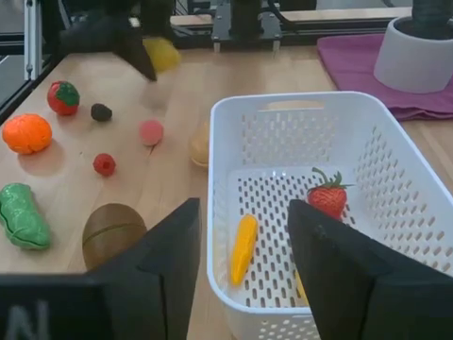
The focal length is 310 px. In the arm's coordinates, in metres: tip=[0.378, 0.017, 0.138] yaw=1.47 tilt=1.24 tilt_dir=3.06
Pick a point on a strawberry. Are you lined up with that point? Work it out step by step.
Strawberry: at (327, 197)
Where the gripper would land if lowered vertically: (246, 305)
Offset right in the image ≈ 0.079 m
Offset up in the image ≈ 0.119 m
Image right, in the arm's axes = (cos(yaw), sin(yaw)) = (cos(1.47), sin(1.47)) = (0.101, 0.995)
Image up, in the arm's axes = (-sin(yaw), cos(yaw)) = (-0.995, 0.101)
Move = offset right × image right + offset up × image up = 0.079 × (0.101, 0.995) + 0.119 × (-0.995, 0.101) = (-0.110, 0.091) m
New position = tip + move = (0.378, 0.017) + (-0.110, 0.091) = (0.268, 0.108) m
Distance to move = √((-0.110)² + 0.091²) = 0.143 m
Lined up (within 0.02 m)? 0.143 ≥ 0.02, so no
